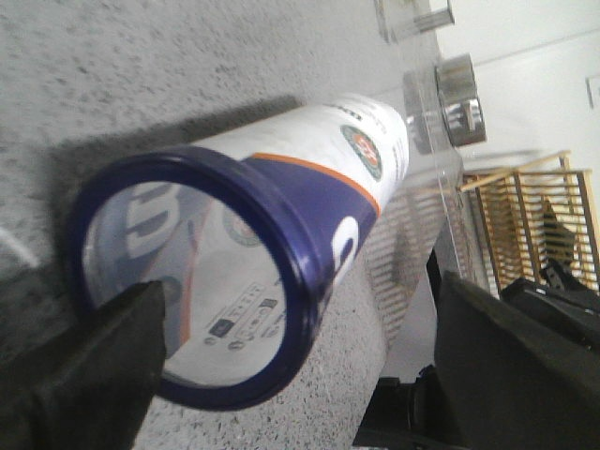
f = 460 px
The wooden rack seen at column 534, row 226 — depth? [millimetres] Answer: 1192 millimetres
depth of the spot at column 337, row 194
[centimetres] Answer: 15.0 centimetres
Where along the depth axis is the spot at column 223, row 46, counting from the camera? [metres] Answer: 0.252 metres
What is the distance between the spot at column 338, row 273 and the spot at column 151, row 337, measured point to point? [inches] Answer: 2.3 inches
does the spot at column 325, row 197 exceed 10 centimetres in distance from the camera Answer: yes
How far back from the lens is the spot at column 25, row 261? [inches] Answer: 5.2 inches
